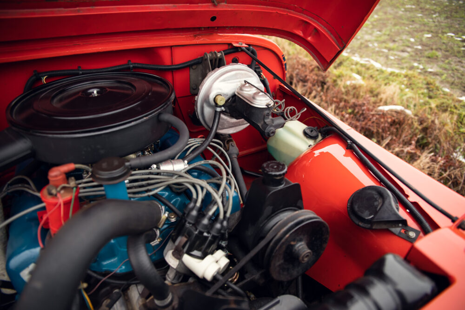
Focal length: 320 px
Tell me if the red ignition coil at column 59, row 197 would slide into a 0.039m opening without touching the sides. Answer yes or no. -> No
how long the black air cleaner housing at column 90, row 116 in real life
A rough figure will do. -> 0.37m
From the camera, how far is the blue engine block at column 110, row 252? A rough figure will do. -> 0.70m
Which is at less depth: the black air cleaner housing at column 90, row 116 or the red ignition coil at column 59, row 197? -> The red ignition coil
